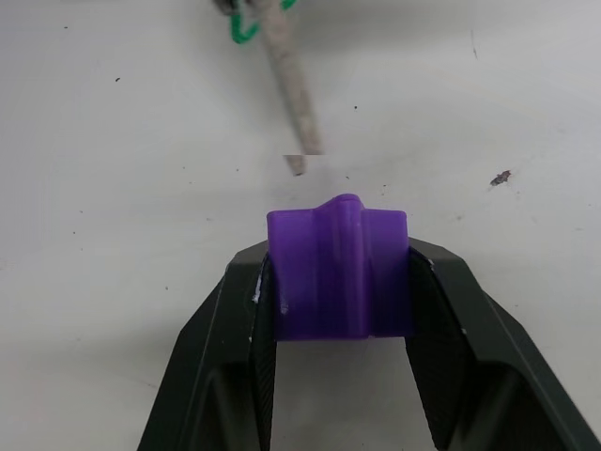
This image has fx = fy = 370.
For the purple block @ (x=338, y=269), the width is 3.0 cm.
